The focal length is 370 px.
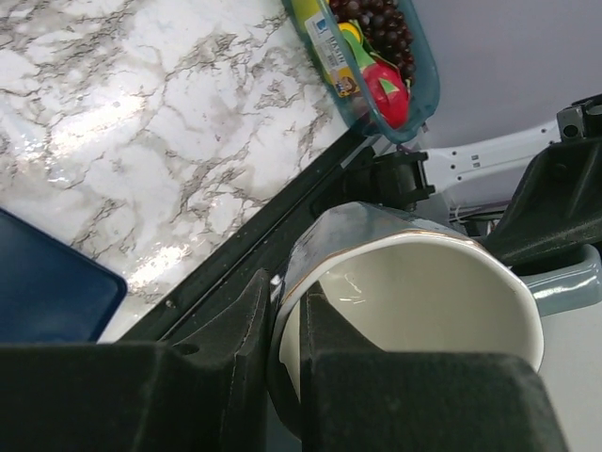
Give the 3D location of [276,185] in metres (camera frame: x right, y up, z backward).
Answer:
(-0.039, 0.065, -0.530)

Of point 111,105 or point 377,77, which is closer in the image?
point 111,105

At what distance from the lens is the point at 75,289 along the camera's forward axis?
0.35 metres

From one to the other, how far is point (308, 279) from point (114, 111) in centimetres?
37.8

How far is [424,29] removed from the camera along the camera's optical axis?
0.69 meters

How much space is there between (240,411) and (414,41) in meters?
0.76

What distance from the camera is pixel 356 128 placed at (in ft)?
2.13

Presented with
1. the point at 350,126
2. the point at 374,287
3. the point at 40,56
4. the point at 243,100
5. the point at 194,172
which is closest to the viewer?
the point at 374,287

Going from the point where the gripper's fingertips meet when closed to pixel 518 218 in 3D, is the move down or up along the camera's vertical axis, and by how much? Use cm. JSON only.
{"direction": "up", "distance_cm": 2.4}

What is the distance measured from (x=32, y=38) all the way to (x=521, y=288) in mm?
446

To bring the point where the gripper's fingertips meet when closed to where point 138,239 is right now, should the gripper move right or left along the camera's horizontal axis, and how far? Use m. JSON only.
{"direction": "left", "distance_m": 0.171}

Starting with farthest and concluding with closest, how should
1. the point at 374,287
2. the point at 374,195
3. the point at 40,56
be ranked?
the point at 374,195
the point at 40,56
the point at 374,287

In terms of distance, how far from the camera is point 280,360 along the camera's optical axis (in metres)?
0.11

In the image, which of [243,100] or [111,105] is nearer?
[111,105]

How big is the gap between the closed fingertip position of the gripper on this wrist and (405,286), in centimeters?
5.3

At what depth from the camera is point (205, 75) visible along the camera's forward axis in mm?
466

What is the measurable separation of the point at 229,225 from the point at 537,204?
0.37 m

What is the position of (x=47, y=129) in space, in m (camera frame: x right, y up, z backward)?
(-0.244, 0.096, -0.347)

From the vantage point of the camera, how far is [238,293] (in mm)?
476

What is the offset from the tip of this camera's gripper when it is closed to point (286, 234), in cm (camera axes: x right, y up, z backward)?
(-1.8, 1.4, -38.7)

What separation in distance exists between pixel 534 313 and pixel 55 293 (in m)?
0.38

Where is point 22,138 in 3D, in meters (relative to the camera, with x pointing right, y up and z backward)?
(-0.258, 0.084, -0.334)

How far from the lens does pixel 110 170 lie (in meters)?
0.38

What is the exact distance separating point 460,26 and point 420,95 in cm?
13.0

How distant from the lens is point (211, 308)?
0.45 metres

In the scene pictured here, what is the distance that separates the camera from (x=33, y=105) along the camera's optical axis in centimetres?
34.1

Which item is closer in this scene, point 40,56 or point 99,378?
point 99,378
